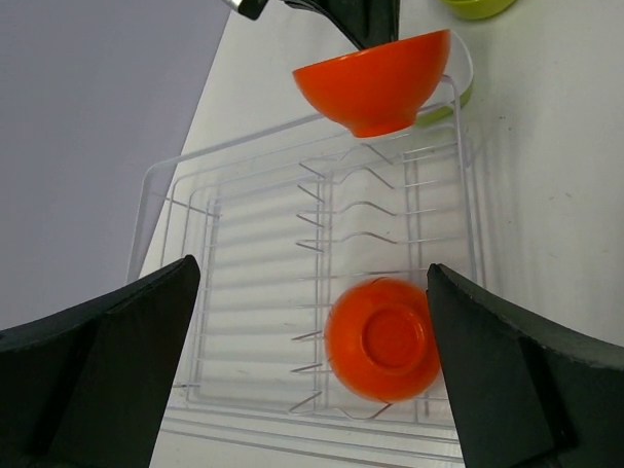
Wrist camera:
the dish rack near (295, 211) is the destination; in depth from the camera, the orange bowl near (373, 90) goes farther
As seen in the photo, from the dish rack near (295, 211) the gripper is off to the right.
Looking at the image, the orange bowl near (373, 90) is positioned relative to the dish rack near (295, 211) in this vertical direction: up.
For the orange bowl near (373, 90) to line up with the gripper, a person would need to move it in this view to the left.
